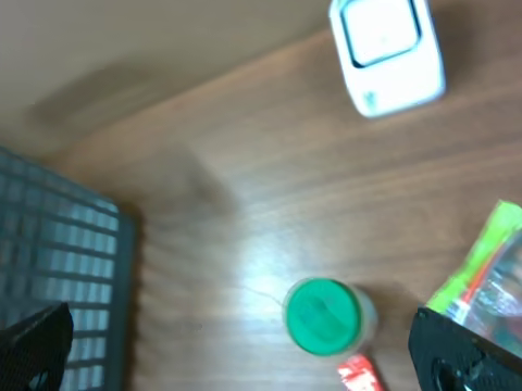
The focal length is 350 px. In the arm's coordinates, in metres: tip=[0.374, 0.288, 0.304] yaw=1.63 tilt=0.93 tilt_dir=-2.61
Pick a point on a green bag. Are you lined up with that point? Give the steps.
Green bag: pixel (516, 270)
Where the gripper would land if lowered straight down: (409, 327)
Error right in the picture ≈ 0.091 m
Error up in the picture ≈ 0.044 m
Picture right, in the arm's axes = (cos(yaw), sin(yaw)) = (cos(1.63), sin(1.63)) = (-0.059, 0.998)
Picture up, in the arm's axes = (-sin(yaw), cos(yaw)) = (-0.998, -0.059)
Move = error right * picture right + error up * picture up = 0.091 * (-0.059, 0.998) + 0.044 * (-0.998, -0.059) = (-0.049, 0.088) m
Target = tip + move = (0.374, 0.288) + (-0.049, 0.088) = (0.325, 0.376) m
Distance to move = sqrt((-0.049)^2 + 0.088^2) = 0.101 m
Lined up (within 0.02 m)? 0.101 >= 0.02, so no
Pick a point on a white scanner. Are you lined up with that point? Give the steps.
White scanner: pixel (387, 53)
Where the gripper would land if lowered straight down: (409, 327)
Error right in the picture ≈ 0.030 m (measured parallel to the ground, though from here the point appears left of the landing spot)
Error up in the picture ≈ 0.268 m
Picture right, in the arm's axes = (cos(yaw), sin(yaw)) = (cos(1.63), sin(1.63)) = (-0.059, 0.998)
Picture up, in the arm's axes = (-sin(yaw), cos(yaw)) = (-0.998, -0.059)
Move = error right * picture right + error up * picture up = 0.030 * (-0.059, 0.998) + 0.268 * (-0.998, -0.059) = (-0.269, 0.014) m
Target = tip + move = (0.374, 0.288) + (-0.269, 0.014) = (0.105, 0.302) m
Distance to move = sqrt((-0.269)^2 + 0.014^2) = 0.269 m
Lined up (within 0.02 m)? 0.269 >= 0.02, so no
